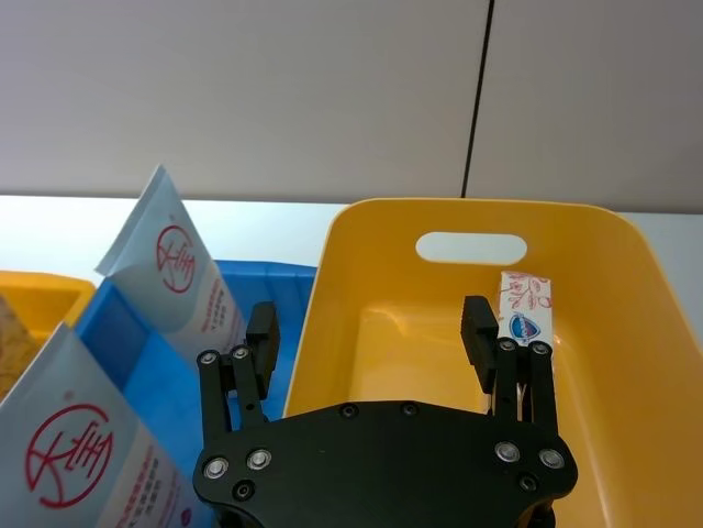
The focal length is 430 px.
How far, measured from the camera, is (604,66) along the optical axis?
327 mm

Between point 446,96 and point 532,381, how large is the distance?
28.8 centimetres

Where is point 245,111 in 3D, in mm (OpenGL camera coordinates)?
(-101, 140, -403)

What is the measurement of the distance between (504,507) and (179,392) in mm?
293

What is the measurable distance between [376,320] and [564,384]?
145mm

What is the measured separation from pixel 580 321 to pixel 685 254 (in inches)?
6.50

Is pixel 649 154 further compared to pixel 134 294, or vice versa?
pixel 649 154

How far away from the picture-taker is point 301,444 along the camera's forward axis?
0.12m

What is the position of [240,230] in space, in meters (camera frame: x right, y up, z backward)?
(-0.124, 0.034, -0.471)

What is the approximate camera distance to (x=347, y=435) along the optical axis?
116mm

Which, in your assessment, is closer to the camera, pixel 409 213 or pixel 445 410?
pixel 445 410

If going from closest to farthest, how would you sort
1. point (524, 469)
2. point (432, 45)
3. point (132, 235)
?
point (524, 469) → point (132, 235) → point (432, 45)

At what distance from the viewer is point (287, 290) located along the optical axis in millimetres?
321

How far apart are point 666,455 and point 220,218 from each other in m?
0.43

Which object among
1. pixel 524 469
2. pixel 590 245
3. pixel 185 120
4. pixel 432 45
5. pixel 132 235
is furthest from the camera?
pixel 185 120

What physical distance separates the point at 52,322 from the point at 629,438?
421 mm

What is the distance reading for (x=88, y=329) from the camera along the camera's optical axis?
310 mm

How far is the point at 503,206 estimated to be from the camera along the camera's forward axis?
27.2cm

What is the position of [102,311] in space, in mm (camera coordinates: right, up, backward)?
(-189, -38, -323)

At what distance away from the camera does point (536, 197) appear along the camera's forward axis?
42.6cm

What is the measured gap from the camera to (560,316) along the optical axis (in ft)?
1.07

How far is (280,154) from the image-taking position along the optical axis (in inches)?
17.13

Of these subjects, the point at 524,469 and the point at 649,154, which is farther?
the point at 649,154
